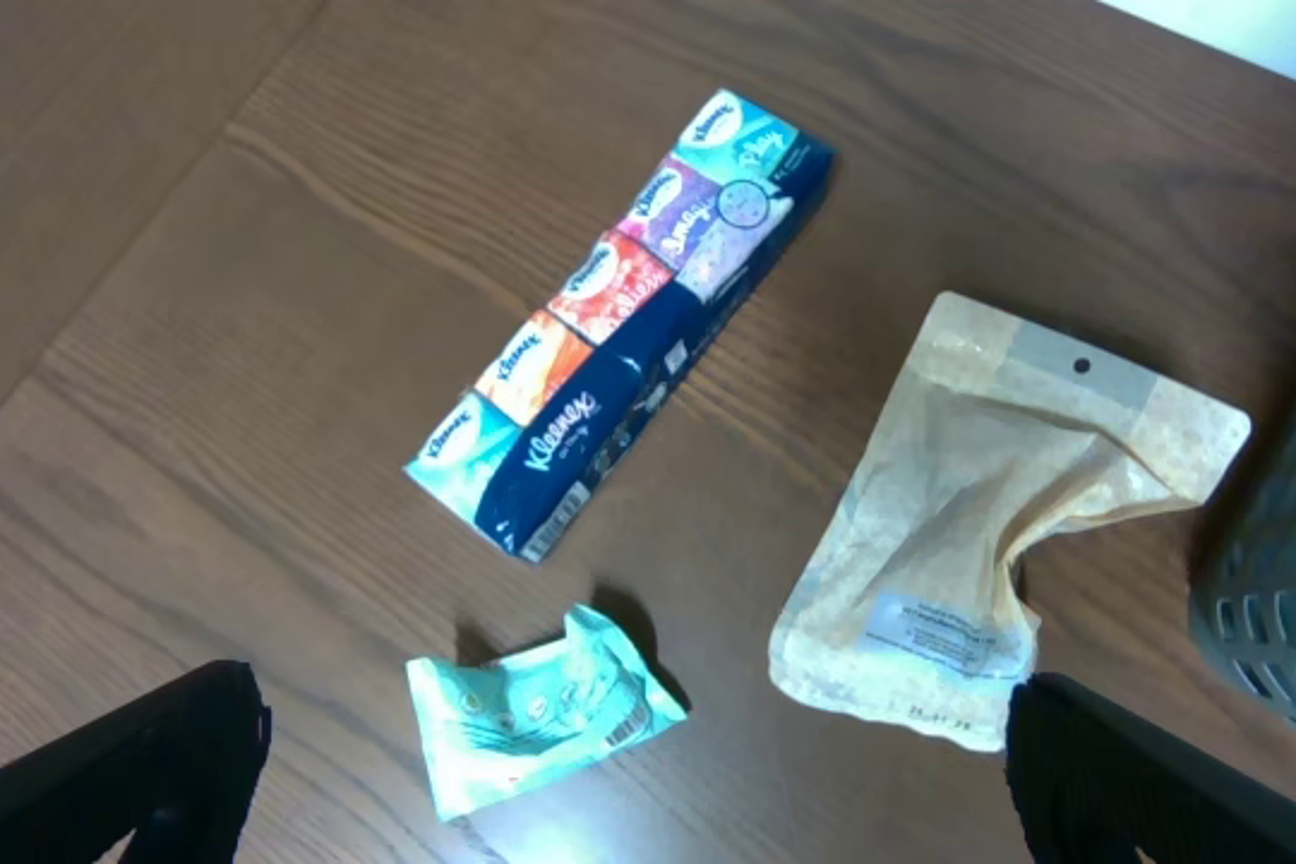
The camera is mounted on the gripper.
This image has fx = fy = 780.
Would the NumPy slice img[:, :img.shape[1] // 2] include the beige pouch?
Answer:
No.
If the beige pouch is towed to the right on screen, is it being pulled toward the teal packet near (529, 716)?
Answer:
No.
